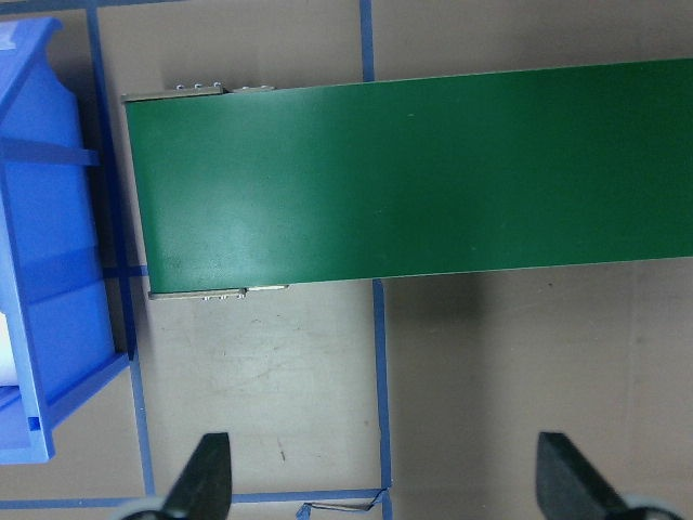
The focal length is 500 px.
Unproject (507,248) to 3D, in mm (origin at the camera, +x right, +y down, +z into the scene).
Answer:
(124, -11, 395)

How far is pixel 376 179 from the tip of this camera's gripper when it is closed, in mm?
260

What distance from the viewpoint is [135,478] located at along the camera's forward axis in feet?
1.667

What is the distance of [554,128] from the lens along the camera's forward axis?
1.248 ft

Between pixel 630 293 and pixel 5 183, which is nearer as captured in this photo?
pixel 5 183

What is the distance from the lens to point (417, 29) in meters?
0.436

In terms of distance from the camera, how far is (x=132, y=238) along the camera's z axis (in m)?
0.470

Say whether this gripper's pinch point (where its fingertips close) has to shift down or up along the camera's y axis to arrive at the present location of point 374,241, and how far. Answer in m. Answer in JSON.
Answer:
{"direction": "up", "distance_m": 0.074}

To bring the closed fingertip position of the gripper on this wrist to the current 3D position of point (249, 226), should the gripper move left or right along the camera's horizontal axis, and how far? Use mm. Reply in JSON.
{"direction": "left", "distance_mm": 91}

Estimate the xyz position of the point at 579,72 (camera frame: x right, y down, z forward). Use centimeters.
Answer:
(17.2, -14.2, 37.3)

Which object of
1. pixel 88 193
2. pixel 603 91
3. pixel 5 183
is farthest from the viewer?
pixel 88 193

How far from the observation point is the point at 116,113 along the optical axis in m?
0.452

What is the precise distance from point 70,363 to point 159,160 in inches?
7.14

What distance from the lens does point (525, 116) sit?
38.0 centimetres

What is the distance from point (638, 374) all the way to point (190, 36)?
1.703 ft

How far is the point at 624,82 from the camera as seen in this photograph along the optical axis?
0.374 m

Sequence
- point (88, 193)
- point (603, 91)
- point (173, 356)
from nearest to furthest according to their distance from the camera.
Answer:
point (603, 91) < point (88, 193) < point (173, 356)

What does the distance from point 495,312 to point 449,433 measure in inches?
5.08

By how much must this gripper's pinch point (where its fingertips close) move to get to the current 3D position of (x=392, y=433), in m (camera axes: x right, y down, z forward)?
(0.030, 0.112, 0.335)

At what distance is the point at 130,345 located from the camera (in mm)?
486

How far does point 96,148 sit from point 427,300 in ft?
1.097

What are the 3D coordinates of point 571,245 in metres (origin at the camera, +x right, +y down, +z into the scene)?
(0.174, -0.013, 0.393)

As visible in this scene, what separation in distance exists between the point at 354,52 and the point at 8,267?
12.46 inches

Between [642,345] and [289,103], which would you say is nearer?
[289,103]

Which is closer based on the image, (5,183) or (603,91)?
(5,183)

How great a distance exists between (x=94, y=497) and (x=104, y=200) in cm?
30.4

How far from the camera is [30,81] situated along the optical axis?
14.83 inches
